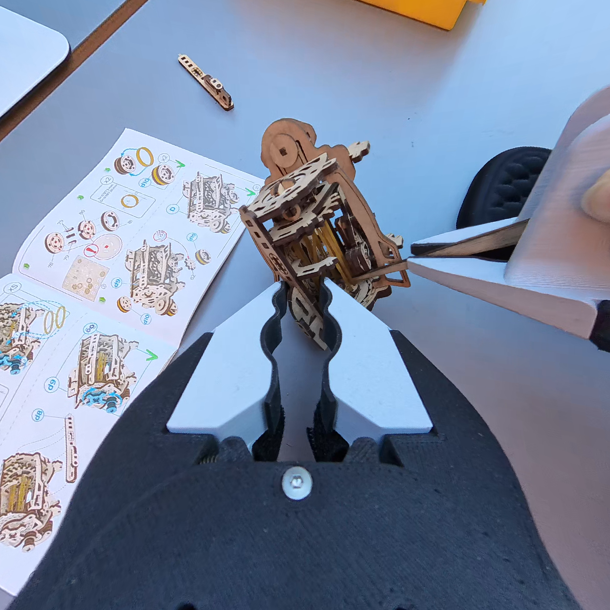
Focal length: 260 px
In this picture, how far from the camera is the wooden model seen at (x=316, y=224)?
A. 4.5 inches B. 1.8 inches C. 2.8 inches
A.

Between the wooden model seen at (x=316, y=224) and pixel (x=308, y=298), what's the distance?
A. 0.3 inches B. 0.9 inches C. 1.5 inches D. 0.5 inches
C.

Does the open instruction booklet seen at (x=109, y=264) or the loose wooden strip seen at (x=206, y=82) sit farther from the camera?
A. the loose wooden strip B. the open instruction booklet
A.

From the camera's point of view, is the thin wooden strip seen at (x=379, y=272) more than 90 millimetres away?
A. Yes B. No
A.

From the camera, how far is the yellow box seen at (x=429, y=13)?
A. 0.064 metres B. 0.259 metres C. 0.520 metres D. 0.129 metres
B.

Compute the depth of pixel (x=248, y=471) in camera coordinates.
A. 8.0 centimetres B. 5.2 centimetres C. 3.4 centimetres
B.

